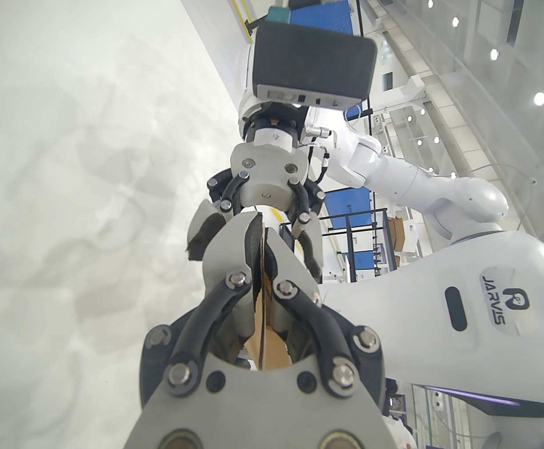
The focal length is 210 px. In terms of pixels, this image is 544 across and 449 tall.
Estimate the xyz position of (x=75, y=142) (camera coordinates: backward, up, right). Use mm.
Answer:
(-211, 88, -209)

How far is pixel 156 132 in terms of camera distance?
318mm

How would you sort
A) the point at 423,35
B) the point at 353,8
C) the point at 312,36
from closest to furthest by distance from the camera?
the point at 312,36
the point at 353,8
the point at 423,35

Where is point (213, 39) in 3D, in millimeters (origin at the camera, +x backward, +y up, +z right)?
(-1735, 1549, -485)

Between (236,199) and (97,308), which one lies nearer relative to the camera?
(236,199)

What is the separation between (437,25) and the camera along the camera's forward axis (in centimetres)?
416.8

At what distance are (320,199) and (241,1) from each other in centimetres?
309.0

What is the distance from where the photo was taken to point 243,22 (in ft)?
7.53

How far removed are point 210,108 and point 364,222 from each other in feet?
10.51

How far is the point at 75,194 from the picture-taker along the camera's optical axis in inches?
8.08

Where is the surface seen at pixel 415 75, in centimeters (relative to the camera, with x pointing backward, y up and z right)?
(-465.1, 329.8, 317.1)

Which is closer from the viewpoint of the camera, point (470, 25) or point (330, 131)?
point (330, 131)

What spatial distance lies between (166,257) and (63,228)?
0.13 m

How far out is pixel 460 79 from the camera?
408.5cm

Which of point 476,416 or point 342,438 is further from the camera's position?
point 476,416

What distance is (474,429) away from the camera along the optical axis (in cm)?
352.3

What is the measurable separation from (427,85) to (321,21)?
157.44 inches

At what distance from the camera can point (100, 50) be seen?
244 mm

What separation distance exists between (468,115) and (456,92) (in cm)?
58.7

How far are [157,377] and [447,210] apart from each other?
607mm

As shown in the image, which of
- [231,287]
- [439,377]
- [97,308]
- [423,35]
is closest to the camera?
[231,287]

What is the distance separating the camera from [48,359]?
0.16 m

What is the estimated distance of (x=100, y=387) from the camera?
195 millimetres
